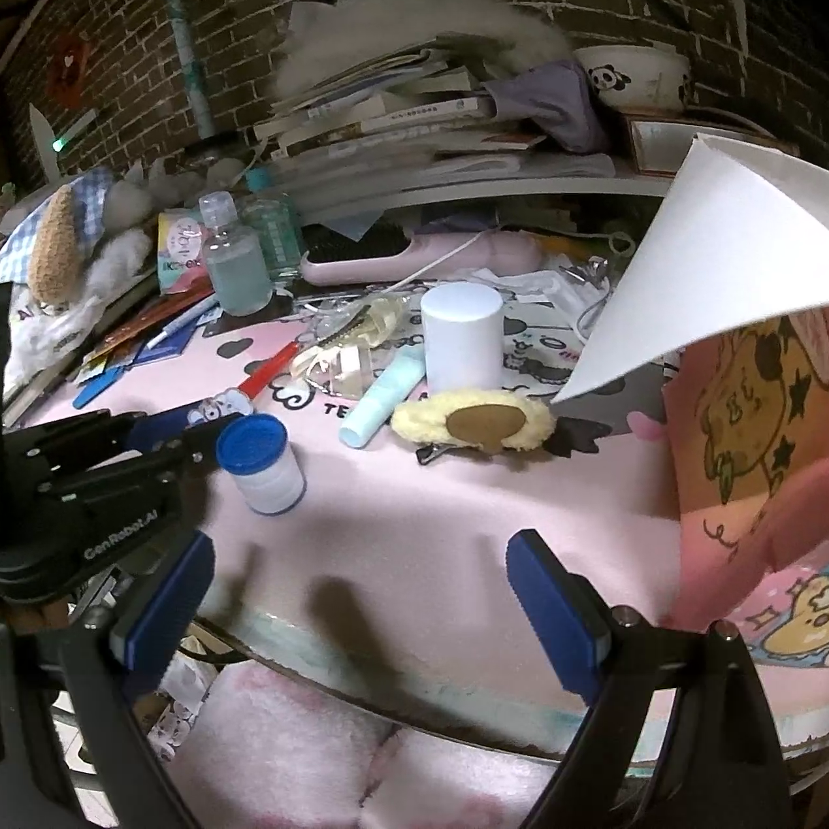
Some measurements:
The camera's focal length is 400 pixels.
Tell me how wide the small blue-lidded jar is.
0.026 m
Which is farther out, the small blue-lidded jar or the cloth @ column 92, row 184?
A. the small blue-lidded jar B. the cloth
B
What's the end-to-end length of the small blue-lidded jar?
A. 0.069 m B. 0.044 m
B
